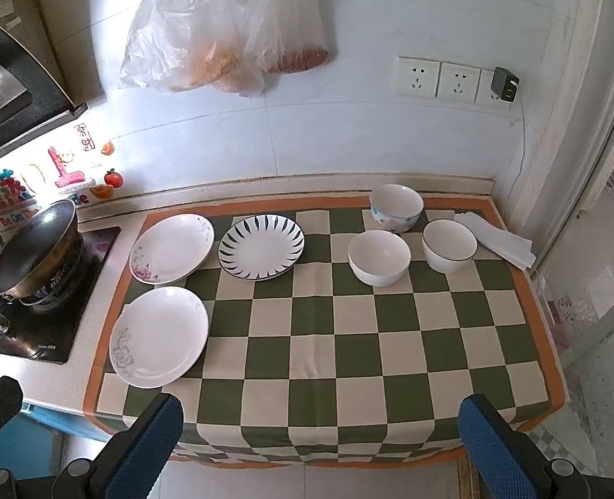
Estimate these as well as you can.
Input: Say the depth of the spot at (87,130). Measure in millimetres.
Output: 695
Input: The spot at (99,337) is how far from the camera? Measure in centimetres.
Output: 61.3
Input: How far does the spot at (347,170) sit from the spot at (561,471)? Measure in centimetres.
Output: 81.0
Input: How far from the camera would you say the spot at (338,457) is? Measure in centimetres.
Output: 59.7
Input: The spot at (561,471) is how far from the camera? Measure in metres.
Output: 0.050
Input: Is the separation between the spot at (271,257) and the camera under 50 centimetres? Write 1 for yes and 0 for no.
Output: 0
